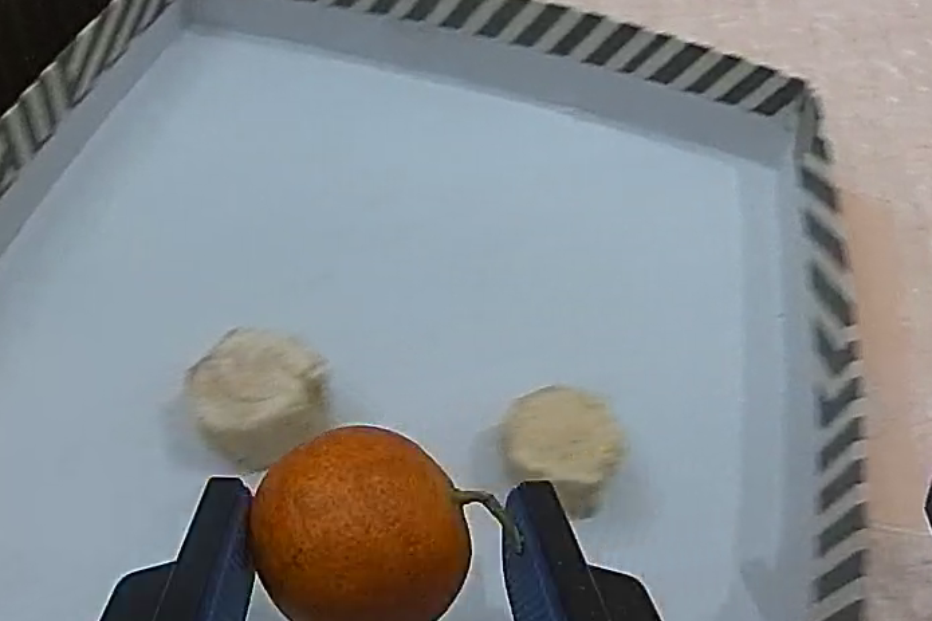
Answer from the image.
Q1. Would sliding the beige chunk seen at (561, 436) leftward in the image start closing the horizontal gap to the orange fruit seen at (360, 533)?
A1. Yes.

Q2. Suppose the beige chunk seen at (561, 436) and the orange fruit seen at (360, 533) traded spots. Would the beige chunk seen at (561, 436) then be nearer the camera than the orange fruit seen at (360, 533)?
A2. Yes.

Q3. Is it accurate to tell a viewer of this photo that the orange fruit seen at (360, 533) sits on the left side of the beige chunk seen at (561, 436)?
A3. Yes.

